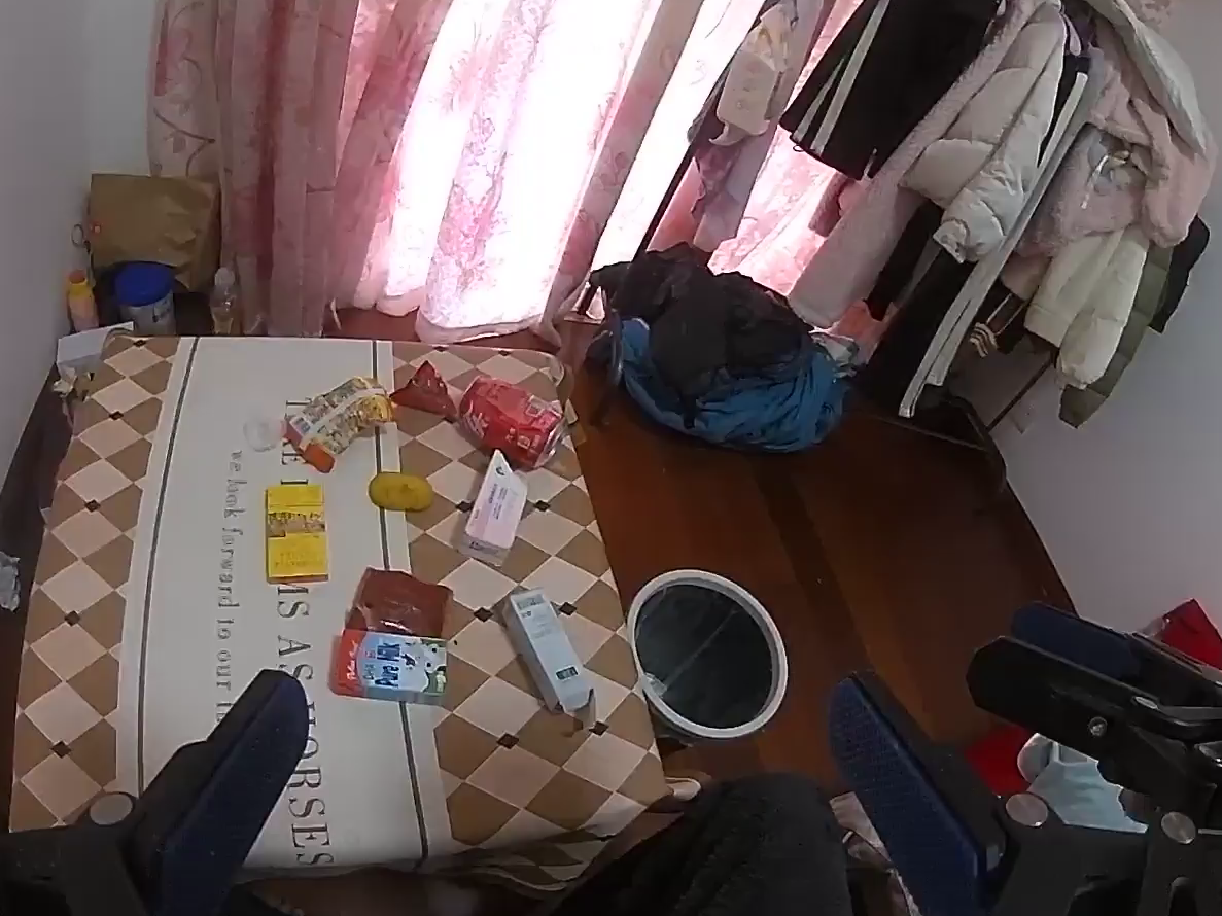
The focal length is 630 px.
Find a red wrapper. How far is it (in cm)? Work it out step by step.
Position in the image: (505, 420)
Endpoints: (460, 401), (557, 444)
Size in the image = sqrt((557 - 460)**2 + (444 - 401)**2) = 106 px
True size ~ 11.4 cm
Distance = focal length * true size / size in the image = 630 * 11.4 / 106 = 67.8 cm
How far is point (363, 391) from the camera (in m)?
0.617
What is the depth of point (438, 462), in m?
0.655
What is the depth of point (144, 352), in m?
0.618
